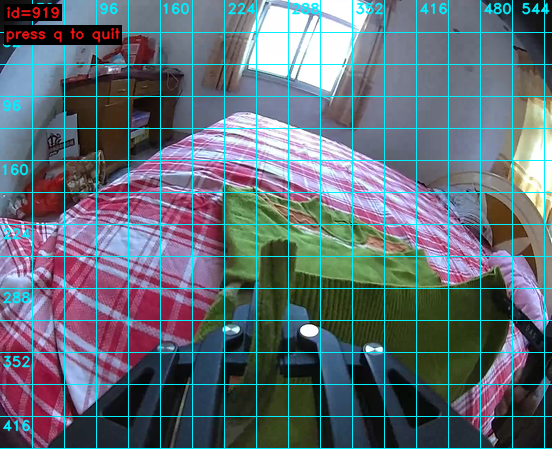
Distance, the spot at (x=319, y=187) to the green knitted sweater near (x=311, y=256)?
Estimated: 29.1 cm.
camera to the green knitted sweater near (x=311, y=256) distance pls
Depth: 26.9 cm.
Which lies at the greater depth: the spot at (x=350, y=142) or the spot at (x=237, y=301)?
The spot at (x=350, y=142).
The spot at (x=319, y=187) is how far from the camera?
The camera is 51.0 cm from the spot at (x=319, y=187).
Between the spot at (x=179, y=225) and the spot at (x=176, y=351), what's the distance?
Just about 20.6 cm.
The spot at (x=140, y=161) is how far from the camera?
Roughly 149.5 cm from the viewpoint.
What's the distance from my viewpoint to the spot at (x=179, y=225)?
I'd estimate 24.8 cm.
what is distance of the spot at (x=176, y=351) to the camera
6.5 cm from the camera.
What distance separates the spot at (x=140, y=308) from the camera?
That's 15.8 cm.
